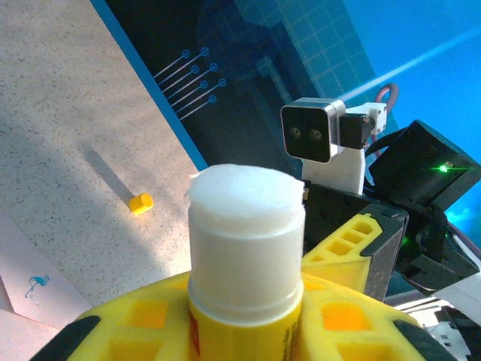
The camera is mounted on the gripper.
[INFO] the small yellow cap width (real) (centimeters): 4
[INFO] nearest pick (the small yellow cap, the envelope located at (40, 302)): envelope
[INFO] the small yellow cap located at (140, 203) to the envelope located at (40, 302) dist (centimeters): 18
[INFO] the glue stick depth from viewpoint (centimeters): 5
